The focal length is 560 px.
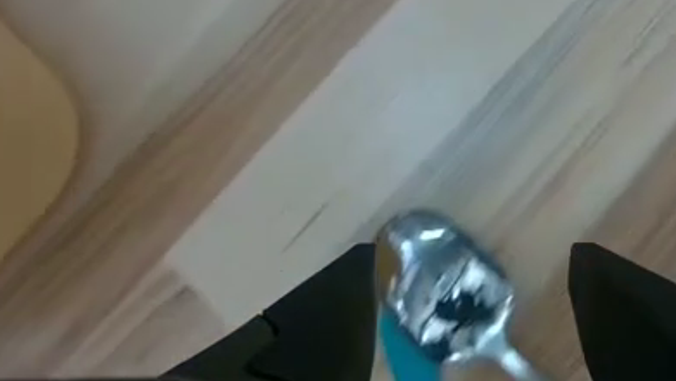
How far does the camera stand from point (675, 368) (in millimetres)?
65

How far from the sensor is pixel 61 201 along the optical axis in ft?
0.710

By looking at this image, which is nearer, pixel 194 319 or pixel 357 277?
pixel 357 277

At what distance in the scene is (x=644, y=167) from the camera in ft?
0.548

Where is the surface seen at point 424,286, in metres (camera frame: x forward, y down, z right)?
(0.184, 0.032, 0.029)

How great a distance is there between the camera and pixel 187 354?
0.670 ft

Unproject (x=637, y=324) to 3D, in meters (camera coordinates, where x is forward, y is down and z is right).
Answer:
(0.074, 0.019, 0.042)

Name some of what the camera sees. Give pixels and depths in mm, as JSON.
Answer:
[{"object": "loose spoon", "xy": [450, 293], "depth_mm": 181}]

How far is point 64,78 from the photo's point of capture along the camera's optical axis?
218 mm

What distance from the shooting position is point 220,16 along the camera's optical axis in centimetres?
20.4

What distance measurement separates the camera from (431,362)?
18.3 cm

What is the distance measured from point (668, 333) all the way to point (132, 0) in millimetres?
205

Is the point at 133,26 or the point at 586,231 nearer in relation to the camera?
the point at 586,231

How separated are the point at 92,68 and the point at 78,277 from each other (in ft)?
0.246

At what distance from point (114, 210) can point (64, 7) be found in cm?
7.7

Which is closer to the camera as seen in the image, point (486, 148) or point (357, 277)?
point (357, 277)

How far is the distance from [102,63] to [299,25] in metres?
0.074

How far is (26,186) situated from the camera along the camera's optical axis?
19.4 cm
